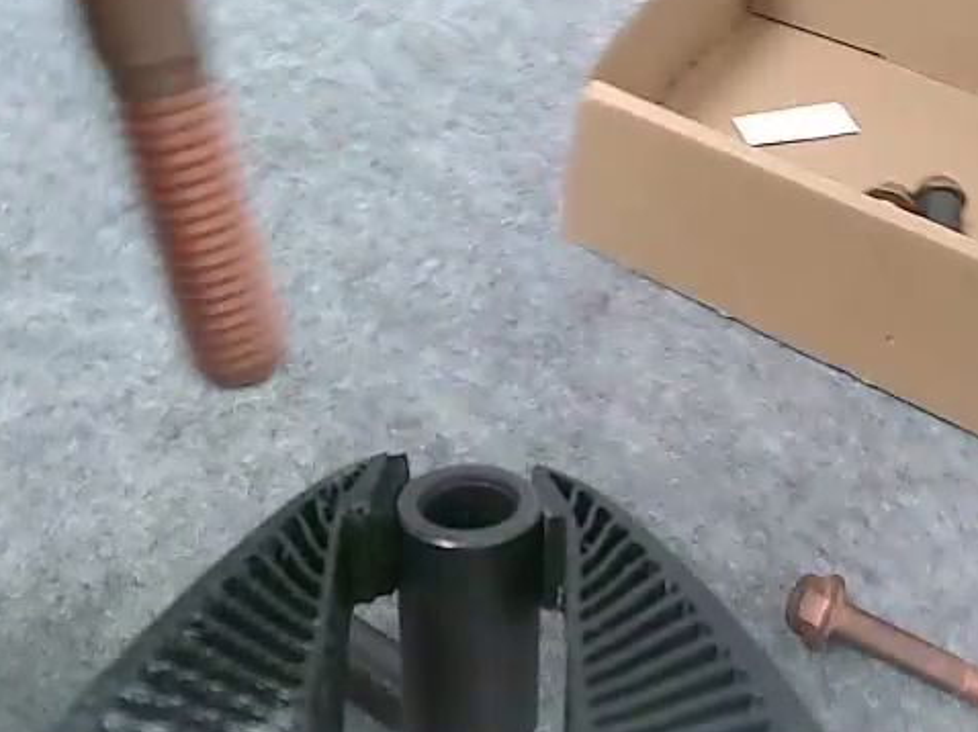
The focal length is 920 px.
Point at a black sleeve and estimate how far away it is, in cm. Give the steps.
Pixel: (465, 608)
Edges: (397, 616), (539, 616)
Size in pixels = 539 - 397 = 142 px
Actual size ~ 1.9 cm
Distance from the camera = focal length * actual size / size in pixels = 920 * 1.9 / 142 = 12.3 cm
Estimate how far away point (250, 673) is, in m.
0.088
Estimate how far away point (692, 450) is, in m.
0.288
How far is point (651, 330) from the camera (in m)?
0.317
